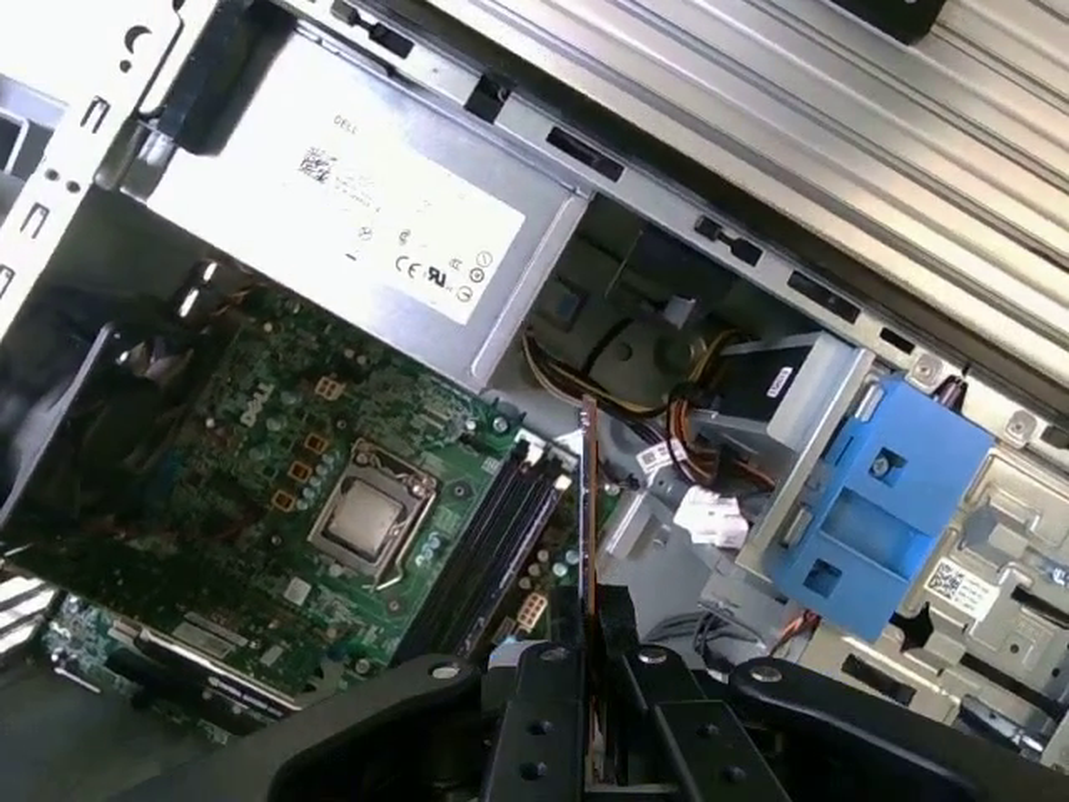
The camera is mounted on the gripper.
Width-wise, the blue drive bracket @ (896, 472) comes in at 5 cm.
